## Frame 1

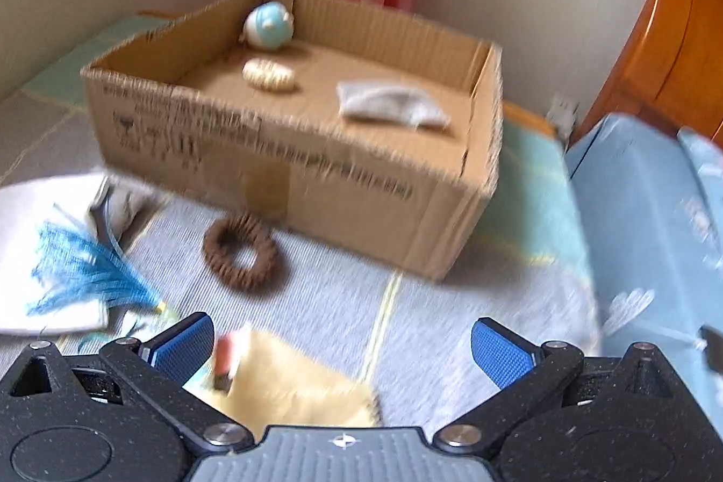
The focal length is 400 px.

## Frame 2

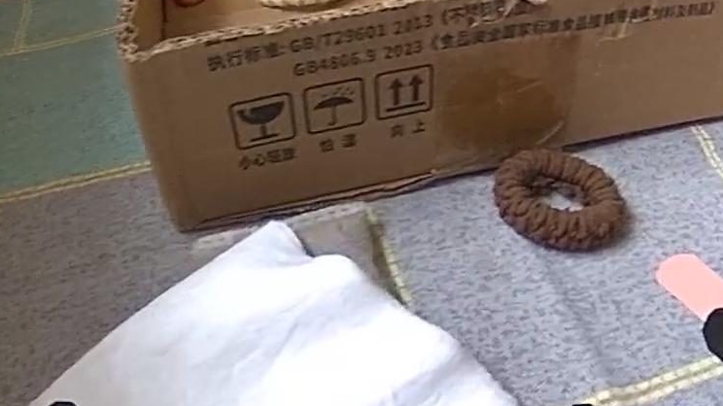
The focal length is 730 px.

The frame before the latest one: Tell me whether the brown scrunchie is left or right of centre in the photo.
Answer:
left
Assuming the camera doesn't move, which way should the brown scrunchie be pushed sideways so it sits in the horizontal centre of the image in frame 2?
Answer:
left
